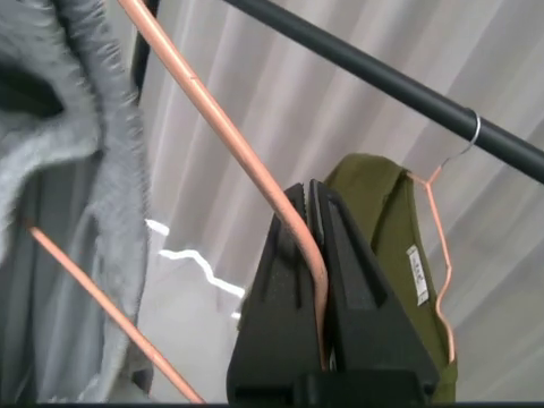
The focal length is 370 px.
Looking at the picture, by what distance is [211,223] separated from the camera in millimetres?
1448

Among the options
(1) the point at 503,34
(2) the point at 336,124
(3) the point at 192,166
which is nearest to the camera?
(1) the point at 503,34

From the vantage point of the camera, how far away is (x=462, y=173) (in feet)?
2.902

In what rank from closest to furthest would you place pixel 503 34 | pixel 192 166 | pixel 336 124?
pixel 503 34 < pixel 336 124 < pixel 192 166

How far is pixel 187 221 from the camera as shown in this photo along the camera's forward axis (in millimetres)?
1473

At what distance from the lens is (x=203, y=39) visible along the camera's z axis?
115.7cm

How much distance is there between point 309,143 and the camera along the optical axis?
1.084 m

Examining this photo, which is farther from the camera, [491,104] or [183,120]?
[183,120]

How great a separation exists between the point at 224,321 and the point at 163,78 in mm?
921

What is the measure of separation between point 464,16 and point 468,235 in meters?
0.517

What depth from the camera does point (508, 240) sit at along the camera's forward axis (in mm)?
875

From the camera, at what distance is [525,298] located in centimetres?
89.3

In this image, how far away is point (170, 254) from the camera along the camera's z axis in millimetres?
1550

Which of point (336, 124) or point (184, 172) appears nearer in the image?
point (336, 124)

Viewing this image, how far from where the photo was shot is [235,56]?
111.9cm

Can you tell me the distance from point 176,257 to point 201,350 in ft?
1.442

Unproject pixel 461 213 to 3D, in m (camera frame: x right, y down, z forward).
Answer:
(0.483, 0.024, 0.915)

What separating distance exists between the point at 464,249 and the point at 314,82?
1.983 ft

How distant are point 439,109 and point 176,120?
1109mm

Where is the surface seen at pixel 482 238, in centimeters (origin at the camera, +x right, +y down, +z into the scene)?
(53.0, 8.7, 90.5)

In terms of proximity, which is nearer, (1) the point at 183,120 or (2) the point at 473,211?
(2) the point at 473,211

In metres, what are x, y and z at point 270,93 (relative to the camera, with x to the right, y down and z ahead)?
(-0.006, -0.336, 1.101)

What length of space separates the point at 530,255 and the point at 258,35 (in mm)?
926
